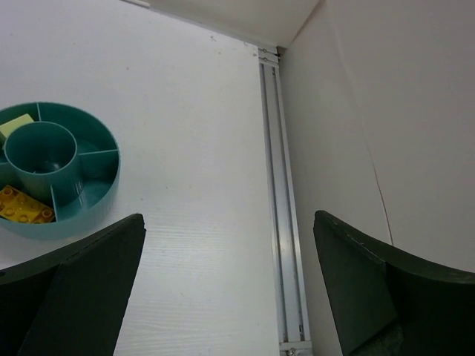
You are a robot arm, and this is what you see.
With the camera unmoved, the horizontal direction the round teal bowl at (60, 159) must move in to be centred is right.
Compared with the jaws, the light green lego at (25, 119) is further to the left in the image.
